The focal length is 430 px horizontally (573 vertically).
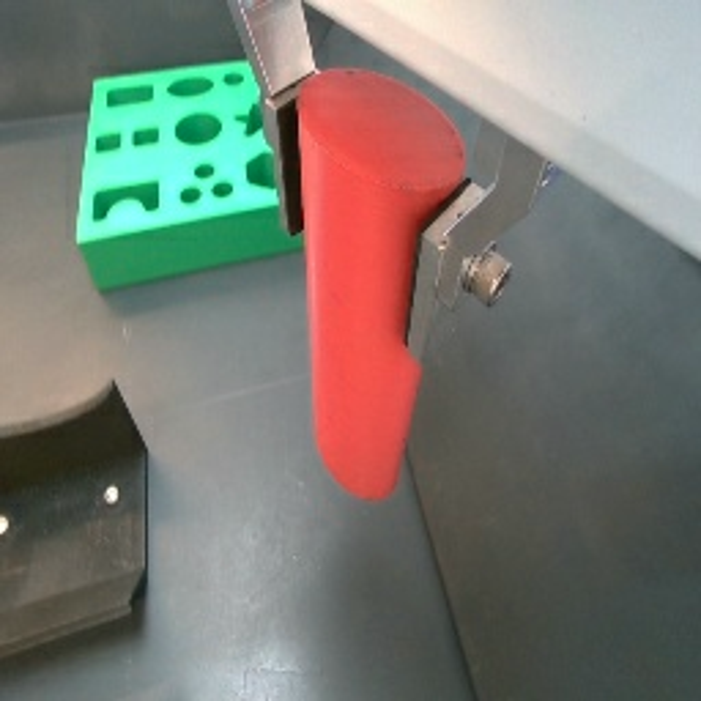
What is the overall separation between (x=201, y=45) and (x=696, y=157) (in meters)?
0.638

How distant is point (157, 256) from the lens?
0.421 m

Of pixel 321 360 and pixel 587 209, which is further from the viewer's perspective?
pixel 587 209

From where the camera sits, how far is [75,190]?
499 millimetres

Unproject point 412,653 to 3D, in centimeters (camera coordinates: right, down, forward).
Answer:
(4.7, 15.5, 28.9)

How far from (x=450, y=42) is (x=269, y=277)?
38.4cm

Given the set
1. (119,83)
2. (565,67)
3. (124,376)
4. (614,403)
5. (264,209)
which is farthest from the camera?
(119,83)

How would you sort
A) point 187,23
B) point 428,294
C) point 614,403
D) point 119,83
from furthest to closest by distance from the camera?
point 187,23
point 119,83
point 614,403
point 428,294

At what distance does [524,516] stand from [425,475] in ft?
0.263

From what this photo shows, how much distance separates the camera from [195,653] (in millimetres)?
284

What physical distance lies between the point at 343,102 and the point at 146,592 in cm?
28.7

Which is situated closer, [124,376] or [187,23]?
[124,376]

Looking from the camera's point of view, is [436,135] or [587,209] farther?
[587,209]

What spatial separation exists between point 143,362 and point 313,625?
0.758ft

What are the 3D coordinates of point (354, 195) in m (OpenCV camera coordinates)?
(0.003, -0.032, 0.117)

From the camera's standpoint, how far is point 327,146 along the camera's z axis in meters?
0.117

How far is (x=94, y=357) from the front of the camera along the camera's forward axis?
391 millimetres

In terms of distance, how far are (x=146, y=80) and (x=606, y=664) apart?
0.615m

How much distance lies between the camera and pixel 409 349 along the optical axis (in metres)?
0.144

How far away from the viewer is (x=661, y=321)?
0.791 ft

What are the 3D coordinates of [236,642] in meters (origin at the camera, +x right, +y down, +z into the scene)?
(-0.071, 0.148, 0.287)

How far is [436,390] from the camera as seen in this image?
342 mm

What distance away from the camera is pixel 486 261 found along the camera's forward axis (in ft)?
0.361
